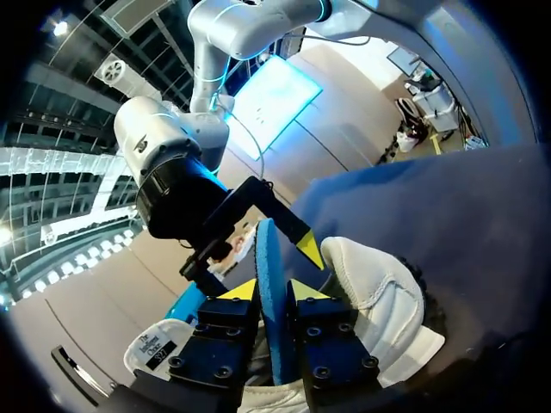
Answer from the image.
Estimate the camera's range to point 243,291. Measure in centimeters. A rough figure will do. 10 centimeters.
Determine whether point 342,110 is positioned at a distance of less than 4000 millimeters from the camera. Yes.
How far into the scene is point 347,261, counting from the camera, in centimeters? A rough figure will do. 8 centimeters.
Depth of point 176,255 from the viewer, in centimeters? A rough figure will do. 231 centimeters.
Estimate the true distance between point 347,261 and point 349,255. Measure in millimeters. 4 millimeters.
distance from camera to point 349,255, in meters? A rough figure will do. 0.09 meters.
